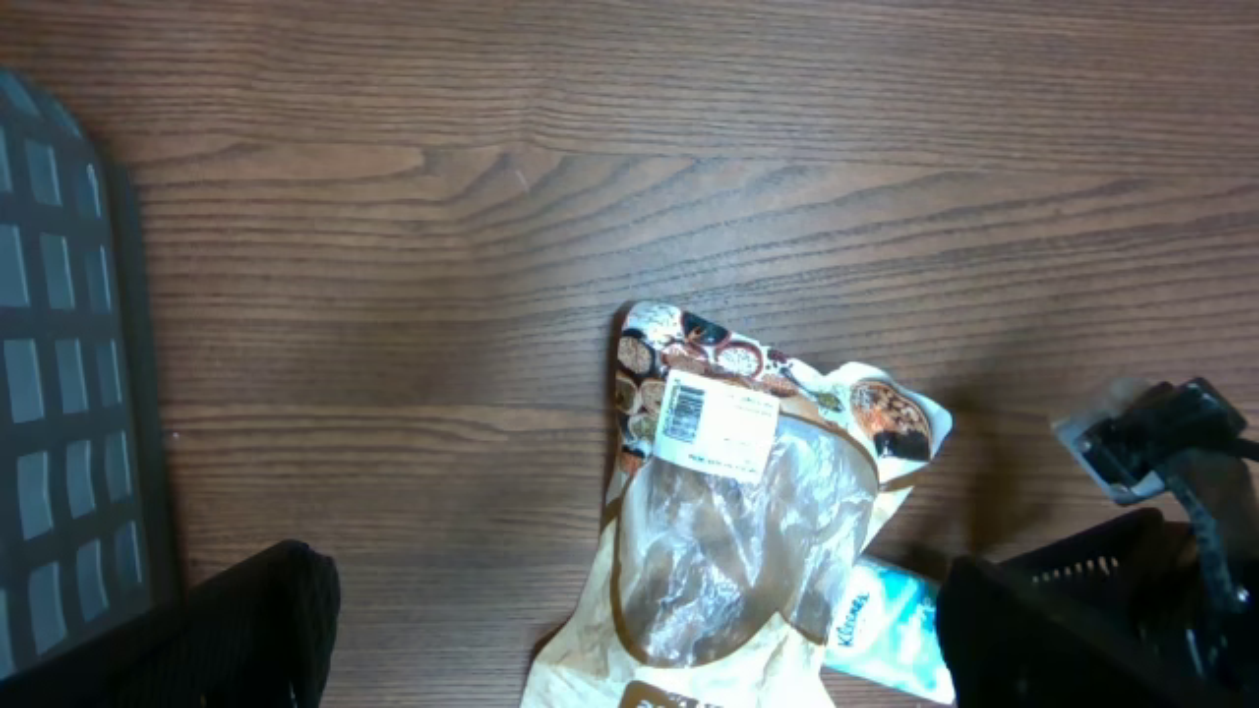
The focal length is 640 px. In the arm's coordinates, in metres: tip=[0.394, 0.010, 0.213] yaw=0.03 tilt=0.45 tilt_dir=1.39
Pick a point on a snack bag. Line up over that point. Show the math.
Snack bag: at (768, 445)
Where the gripper would land: (585, 419)
Error right in the image ≈ 0.076 m
Error up in the image ≈ -0.005 m
Image right, in the arm's axes = (cos(yaw), sin(yaw)) = (cos(0.03), sin(0.03)) = (1.000, 0.030)
Image up, in the arm's axes = (-sin(yaw), cos(yaw)) = (-0.030, 1.000)
Move = error right × image right + error up × image up = 0.076 × (1.000, 0.030) + (-0.005) × (-0.030, 1.000) = (0.076, -0.003) m
Goal = tip + move = (0.394, 0.010) + (0.076, -0.003) = (0.470, 0.007) m
Distance to move = √(0.076² + (-0.003)²) = 0.076 m
Already lined up (within 0.02 m)? 0.076 ≥ 0.02, so no
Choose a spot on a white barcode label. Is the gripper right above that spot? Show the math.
White barcode label: at (719, 415)
Where the gripper would land: (585, 419)
Error right in the image ≈ 0.055 m
Error up in the image ≈ 0.006 m
Image right, in the arm's axes = (cos(yaw), sin(yaw)) = (cos(0.03), sin(0.03)) = (1.000, 0.030)
Image up, in the arm's axes = (-sin(yaw), cos(yaw)) = (-0.030, 1.000)
Move = error right × image right + error up × image up = 0.055 × (1.000, 0.030) + 0.006 × (-0.030, 1.000) = (0.055, 0.008) m
Goal = tip + move = (0.394, 0.010) + (0.055, 0.008) = (0.449, 0.018) m
Distance to move = √(0.055² + 0.008²) = 0.056 m
Lined up (within 0.02 m)? 0.056 ≥ 0.02, so no
